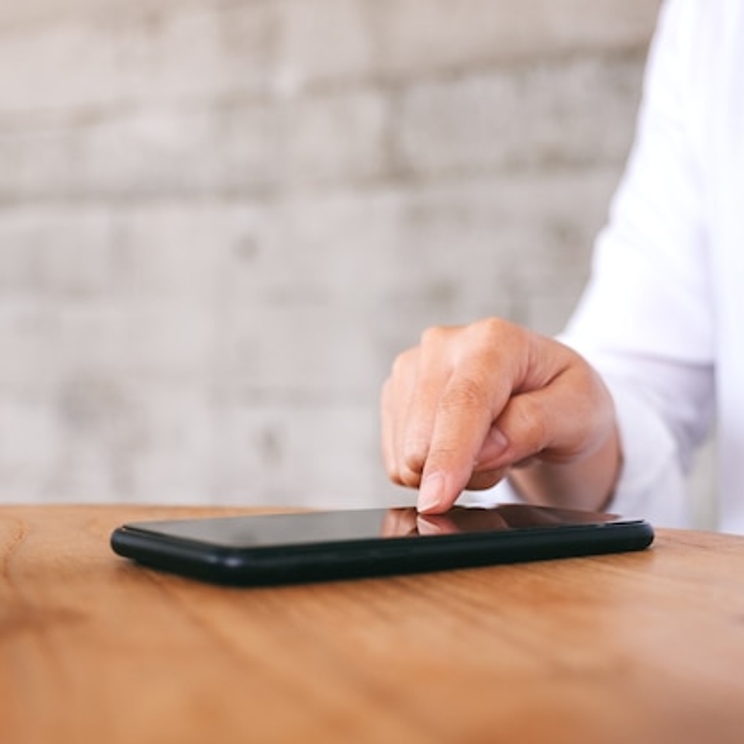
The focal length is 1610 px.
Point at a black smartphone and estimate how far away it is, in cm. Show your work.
Location: (373, 541)
Edge pixels: (111, 546), (652, 530)
Apparent span = √((652 - 111)² + (546 - 530)²) = 541 px
Physical span ≈ 14.8 cm
Depth = focal length × physical span / apparent span = 1610 × 14.8 / 541 = 44.0 cm
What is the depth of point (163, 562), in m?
0.434
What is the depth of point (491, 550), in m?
0.449
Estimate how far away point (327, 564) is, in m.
0.421
